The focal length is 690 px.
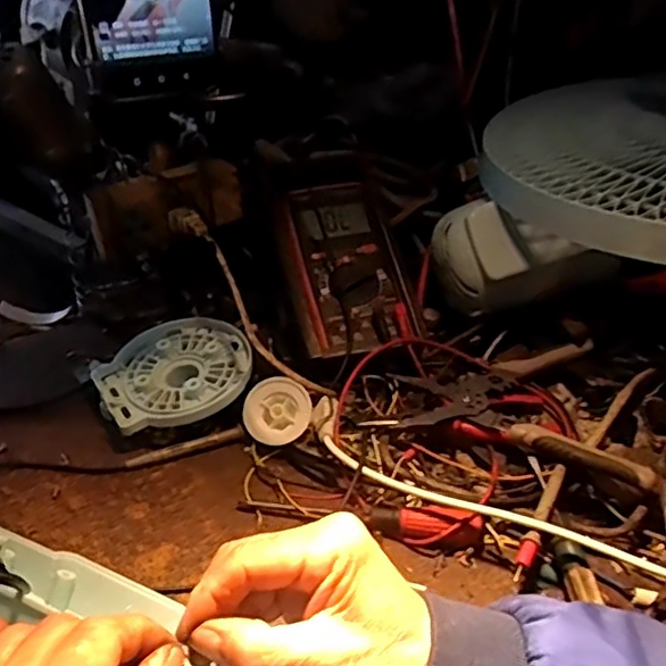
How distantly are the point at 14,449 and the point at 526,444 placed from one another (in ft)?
1.249

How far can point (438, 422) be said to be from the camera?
0.519 meters

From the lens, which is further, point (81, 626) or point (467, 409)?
point (467, 409)

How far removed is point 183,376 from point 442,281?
0.260 m

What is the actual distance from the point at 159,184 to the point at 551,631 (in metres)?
0.461

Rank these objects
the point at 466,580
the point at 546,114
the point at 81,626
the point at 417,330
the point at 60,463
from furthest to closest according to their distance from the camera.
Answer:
the point at 546,114 > the point at 417,330 > the point at 60,463 > the point at 466,580 > the point at 81,626

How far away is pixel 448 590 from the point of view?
0.443 m

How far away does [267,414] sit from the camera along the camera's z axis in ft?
1.767

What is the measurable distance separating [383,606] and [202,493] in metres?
0.232

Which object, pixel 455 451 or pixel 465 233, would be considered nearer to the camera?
pixel 455 451

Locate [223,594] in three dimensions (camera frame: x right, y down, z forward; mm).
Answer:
(-47, 114, 285)

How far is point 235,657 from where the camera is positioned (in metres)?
0.268

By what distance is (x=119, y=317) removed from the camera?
65.4 centimetres

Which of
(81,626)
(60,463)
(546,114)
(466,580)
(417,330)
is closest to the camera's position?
(81,626)

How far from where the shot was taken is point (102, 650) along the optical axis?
0.240 m

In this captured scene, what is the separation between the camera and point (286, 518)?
1.550 feet

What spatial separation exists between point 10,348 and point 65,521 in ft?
0.768

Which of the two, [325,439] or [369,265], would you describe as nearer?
[325,439]

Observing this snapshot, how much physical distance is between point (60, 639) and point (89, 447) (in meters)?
0.287

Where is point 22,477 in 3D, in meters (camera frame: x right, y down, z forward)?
(-0.227, 0.106, 0.482)

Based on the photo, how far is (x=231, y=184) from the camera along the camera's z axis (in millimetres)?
634

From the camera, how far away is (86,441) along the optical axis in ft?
1.708

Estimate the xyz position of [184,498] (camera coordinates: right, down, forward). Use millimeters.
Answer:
(-107, 120, 484)
